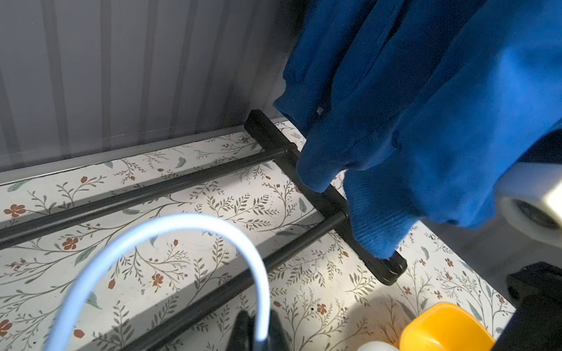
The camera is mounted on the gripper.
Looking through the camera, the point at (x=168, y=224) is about 2.8 in away.
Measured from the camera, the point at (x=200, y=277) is 13.6 in away.
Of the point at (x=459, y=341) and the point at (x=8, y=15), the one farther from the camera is the point at (x=459, y=341).
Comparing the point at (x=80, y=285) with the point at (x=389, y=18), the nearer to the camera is the point at (x=80, y=285).
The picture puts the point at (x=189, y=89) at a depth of 18.4 in.
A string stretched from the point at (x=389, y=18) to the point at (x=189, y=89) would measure 13.1 in.
